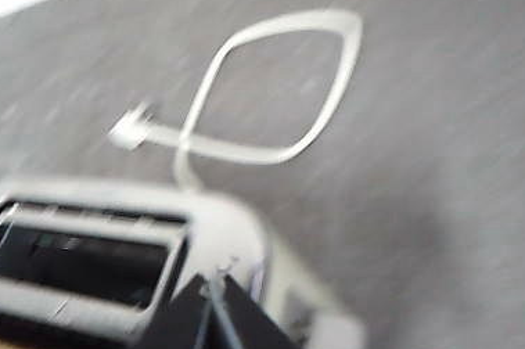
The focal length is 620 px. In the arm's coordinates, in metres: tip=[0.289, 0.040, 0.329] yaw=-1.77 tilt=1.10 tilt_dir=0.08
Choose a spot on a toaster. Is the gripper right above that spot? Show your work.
Toaster: pixel (226, 237)
Where the gripper would land: below the picture
Gap right in the picture: about -0.065 m
Gap up in the picture: about 0.100 m
Picture right, in the arm's axes = (cos(yaw), sin(yaw)) = (cos(-1.77), sin(-1.77)) = (-0.198, -0.980)
Picture up, in the arm's axes = (-sin(yaw), cos(yaw)) = (0.980, -0.198)
Move = gap right * picture right + gap up * picture up = -0.065 * (-0.198, -0.980) + 0.100 * (0.980, -0.198) = (0.111, 0.044) m
New position = tip + move = (0.289, 0.040) + (0.111, 0.044) = (0.400, 0.084) m
Length of the move = sqrt(0.111^2 + 0.044^2) = 0.119 m
Lined up (within 0.02 m)? 0.119 >= 0.02, so no
